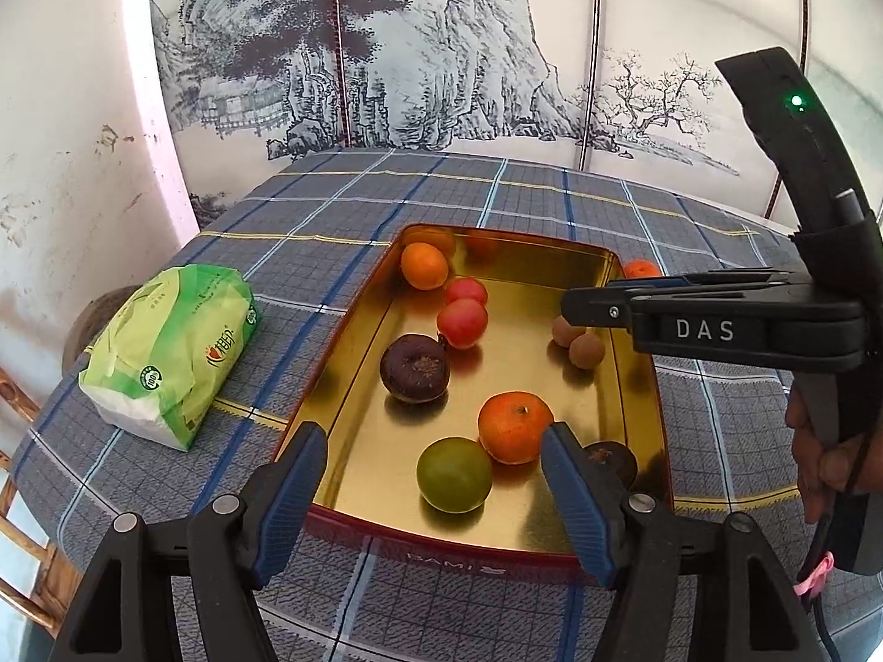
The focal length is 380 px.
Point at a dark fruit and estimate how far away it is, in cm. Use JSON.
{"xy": [414, 371], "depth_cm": 21.5}
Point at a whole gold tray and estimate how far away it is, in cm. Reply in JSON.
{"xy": [377, 437], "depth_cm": 21.1}
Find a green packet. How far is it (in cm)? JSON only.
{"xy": [163, 357], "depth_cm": 19.2}
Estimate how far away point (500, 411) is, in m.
0.185
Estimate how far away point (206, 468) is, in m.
0.188
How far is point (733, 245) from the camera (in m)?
0.407
